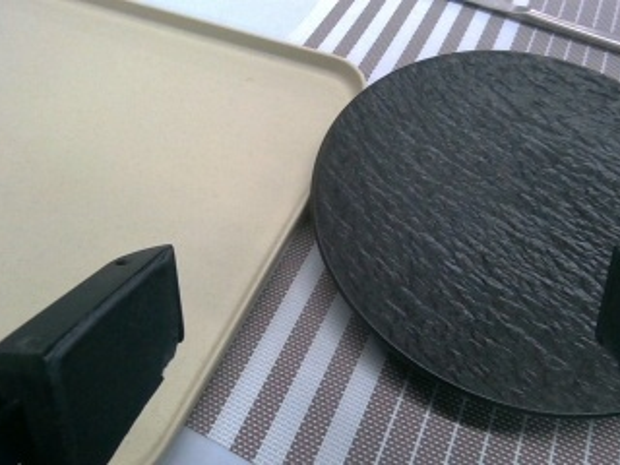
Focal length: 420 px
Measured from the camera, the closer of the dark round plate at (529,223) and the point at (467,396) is the point at (467,396).
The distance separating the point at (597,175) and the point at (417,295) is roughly 4.9 in.
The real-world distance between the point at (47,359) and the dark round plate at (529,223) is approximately 8.2 in.
